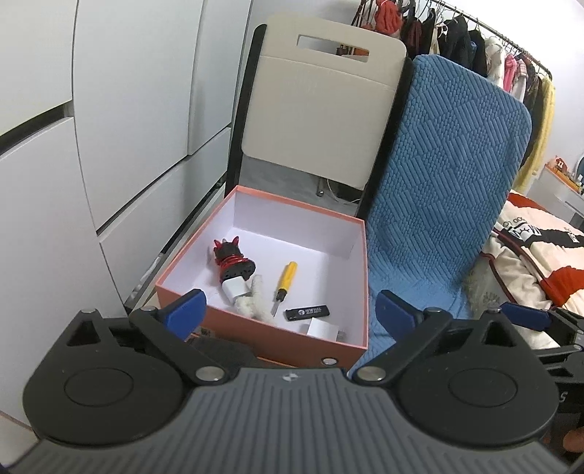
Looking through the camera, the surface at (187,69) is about 514 millimetres away.
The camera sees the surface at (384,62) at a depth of 456 millimetres.
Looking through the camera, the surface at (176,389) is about 52 millimetres away.
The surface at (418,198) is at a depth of 588 millimetres.
